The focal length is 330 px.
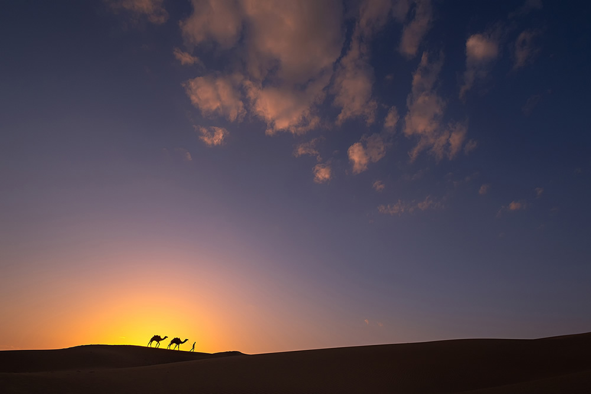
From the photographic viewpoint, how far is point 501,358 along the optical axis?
62.4 ft

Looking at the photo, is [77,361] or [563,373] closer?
[563,373]

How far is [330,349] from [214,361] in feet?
27.5

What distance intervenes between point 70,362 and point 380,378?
86.8 feet

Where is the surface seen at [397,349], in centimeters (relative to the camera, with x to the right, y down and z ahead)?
(697, 1042, 2227)

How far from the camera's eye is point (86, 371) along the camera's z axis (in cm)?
1568

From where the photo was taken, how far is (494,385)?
47.7 feet

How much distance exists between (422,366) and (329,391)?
22.2ft

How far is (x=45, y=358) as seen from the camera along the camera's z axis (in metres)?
28.3

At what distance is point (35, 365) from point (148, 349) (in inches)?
597

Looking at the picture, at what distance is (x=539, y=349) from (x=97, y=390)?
25.3 meters

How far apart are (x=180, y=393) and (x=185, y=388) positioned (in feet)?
1.87

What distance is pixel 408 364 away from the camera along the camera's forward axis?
18.2 m

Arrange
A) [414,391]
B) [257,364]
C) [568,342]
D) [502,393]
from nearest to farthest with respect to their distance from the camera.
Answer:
1. [502,393]
2. [414,391]
3. [257,364]
4. [568,342]

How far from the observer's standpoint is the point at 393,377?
52.7 ft

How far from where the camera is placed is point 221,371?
16703mm

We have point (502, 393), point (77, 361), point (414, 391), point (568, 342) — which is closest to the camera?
point (502, 393)

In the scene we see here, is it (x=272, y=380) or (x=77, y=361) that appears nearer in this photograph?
(x=272, y=380)

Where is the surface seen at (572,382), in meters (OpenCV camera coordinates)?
(9.04, 6.06, 10.63)

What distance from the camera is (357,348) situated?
958 inches

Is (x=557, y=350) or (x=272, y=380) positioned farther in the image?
(x=557, y=350)

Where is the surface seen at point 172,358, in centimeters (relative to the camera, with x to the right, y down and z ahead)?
(-1424, 1874, 3784)
